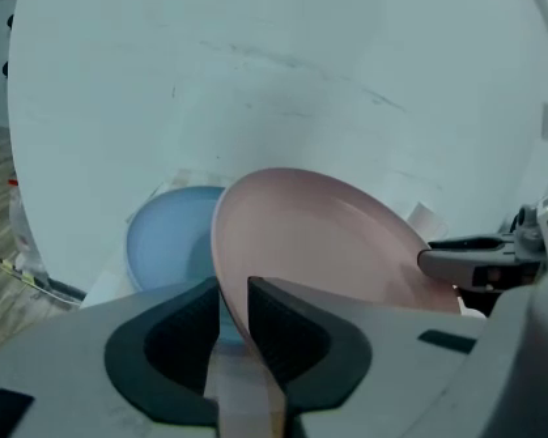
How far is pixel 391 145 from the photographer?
1.556 ft

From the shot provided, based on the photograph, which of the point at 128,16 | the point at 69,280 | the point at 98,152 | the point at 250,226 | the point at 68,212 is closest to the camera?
the point at 250,226

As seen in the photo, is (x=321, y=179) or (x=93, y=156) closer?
(x=321, y=179)

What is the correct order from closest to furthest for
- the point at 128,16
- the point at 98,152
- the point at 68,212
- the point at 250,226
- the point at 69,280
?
the point at 250,226 → the point at 128,16 → the point at 98,152 → the point at 68,212 → the point at 69,280

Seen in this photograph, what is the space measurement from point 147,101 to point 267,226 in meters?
0.372

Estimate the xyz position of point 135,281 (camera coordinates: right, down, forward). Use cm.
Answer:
(-11.4, 5.9, 14.2)

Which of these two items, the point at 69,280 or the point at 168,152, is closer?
the point at 168,152

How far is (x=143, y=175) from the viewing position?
0.391m

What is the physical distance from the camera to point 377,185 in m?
0.530

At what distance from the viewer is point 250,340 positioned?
0.112 m

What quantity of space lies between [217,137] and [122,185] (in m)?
0.274

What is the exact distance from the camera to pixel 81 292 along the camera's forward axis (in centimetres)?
59.7

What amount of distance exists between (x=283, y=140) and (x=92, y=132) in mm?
452

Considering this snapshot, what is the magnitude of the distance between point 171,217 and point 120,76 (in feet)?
1.101

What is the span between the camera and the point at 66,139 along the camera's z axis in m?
0.290

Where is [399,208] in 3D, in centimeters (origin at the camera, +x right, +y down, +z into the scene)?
(39.5, -2.2, 59.5)

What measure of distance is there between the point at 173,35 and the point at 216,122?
20.2cm

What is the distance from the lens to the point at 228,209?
16.1cm

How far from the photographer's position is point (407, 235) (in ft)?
0.765

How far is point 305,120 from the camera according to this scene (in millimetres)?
400

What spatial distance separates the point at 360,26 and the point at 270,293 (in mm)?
522

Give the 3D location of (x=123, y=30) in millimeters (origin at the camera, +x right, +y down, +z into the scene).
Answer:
(-283, -371, 206)

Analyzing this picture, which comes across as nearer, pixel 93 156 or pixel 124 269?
pixel 124 269
